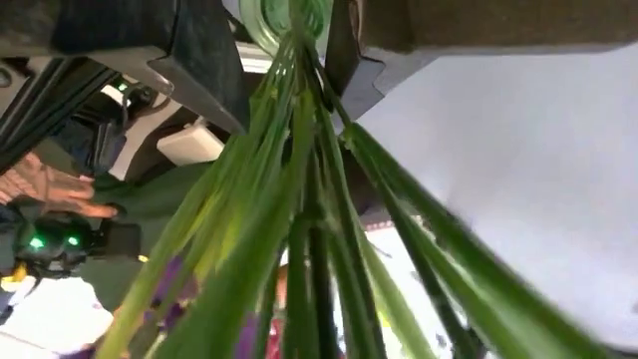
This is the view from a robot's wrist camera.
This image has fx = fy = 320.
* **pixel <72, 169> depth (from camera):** 40 centimeters.
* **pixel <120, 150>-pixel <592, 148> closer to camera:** Pixel <592, 148>.
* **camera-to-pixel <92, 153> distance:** 41 centimeters.
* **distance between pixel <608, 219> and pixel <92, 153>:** 61 centimeters.
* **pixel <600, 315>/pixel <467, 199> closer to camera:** Pixel <467, 199>.
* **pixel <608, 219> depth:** 35 centimeters.
